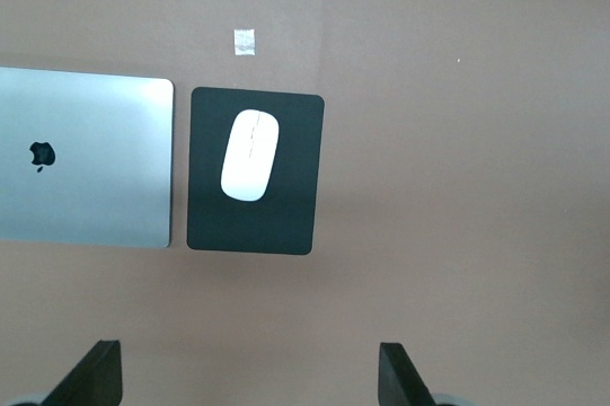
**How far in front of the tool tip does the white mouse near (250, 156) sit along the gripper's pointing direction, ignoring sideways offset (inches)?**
14.6 inches or so.

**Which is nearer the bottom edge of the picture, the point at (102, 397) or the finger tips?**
The point at (102, 397) is closer to the bottom edge than the finger tips.

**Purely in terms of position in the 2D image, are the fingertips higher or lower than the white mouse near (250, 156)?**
In the 2D image, the fingertips appear lower than the white mouse near (250, 156).

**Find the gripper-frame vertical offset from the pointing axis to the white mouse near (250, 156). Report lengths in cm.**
Shift 6.8 centimetres up.

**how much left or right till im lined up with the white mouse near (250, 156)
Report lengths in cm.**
Close to 2.4 centimetres left.

